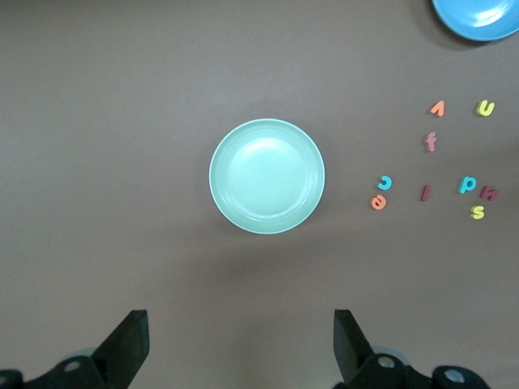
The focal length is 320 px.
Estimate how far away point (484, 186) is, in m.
0.574
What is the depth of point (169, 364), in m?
0.613
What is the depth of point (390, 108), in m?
0.548
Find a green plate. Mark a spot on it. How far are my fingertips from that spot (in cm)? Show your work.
Where the fingertips would meet: pixel (242, 316), depth ~ 16.4 cm
Green plate: pixel (268, 175), depth ~ 55.6 cm
Forward = object depth - fingertip depth = 55.6 - 16.4 = 39.2 cm
Right of the fingertips ~ 2.1 cm
Down from the fingertips ~ -10.2 cm
Distance = sqrt(forward**2 + right**2 + down**2) = sqrt(39.2**2 + 2.1**2 + (-10.2)**2) = 40.6 cm
